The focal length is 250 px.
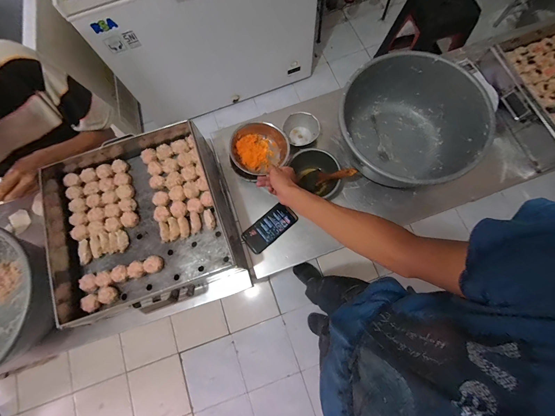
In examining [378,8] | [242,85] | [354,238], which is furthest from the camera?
[378,8]

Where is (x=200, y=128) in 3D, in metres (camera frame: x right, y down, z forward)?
(-0.530, -0.549, 1.750)

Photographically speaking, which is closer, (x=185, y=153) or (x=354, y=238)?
(x=354, y=238)

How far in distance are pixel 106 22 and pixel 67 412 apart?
6.465 feet

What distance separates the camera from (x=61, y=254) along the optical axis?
619 millimetres

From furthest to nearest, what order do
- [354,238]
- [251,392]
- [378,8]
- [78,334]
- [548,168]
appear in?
[378,8] > [251,392] > [548,168] > [78,334] > [354,238]

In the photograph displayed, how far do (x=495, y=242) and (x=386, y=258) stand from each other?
0.209 meters

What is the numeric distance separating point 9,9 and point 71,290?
126.0 cm

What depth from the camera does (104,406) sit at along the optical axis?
1375 millimetres

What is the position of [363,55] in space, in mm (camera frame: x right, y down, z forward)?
(609, -1081, 1791)

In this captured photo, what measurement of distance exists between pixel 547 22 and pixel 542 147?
1.801 metres

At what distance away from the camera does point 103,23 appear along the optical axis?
106.2 cm

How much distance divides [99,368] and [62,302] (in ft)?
3.933

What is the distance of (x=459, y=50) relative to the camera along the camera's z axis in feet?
2.811

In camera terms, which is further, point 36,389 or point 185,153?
point 36,389

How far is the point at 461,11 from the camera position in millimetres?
1278

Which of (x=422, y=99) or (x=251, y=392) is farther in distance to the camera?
(x=251, y=392)

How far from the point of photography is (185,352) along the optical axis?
1439 mm

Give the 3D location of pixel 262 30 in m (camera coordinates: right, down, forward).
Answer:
(-0.084, -1.016, 1.446)

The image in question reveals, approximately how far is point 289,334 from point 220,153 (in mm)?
1104

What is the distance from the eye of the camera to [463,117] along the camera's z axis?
0.700 metres

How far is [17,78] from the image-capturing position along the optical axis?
637mm

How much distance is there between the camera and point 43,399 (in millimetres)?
1385
